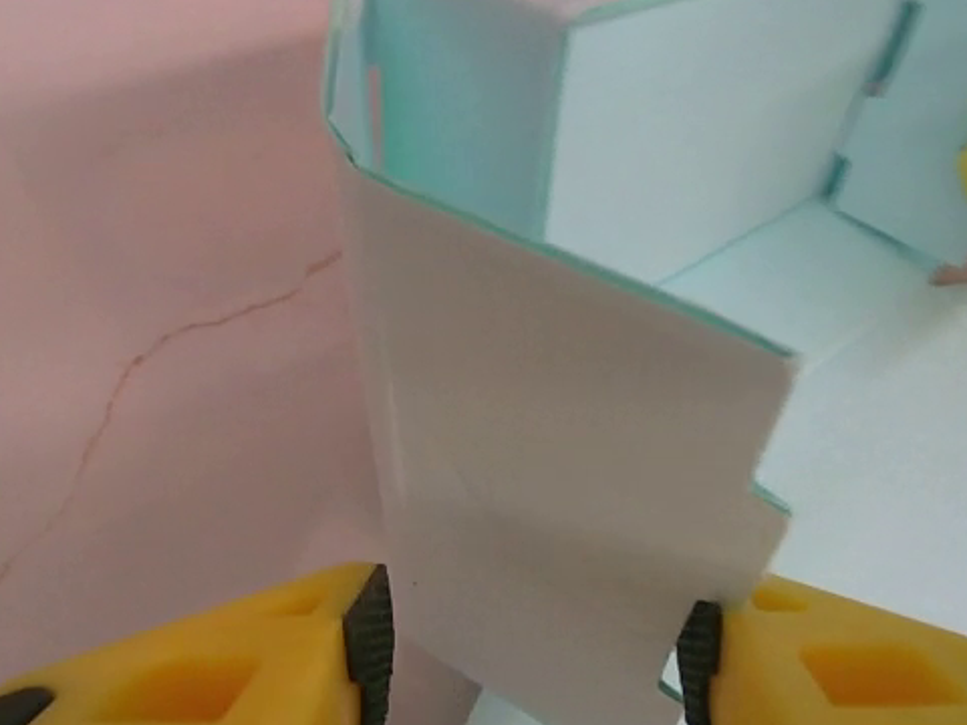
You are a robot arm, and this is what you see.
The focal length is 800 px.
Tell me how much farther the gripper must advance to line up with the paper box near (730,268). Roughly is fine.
126 mm

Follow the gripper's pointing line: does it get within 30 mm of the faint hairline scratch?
no

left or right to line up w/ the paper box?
right

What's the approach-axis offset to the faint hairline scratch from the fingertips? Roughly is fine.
112 mm

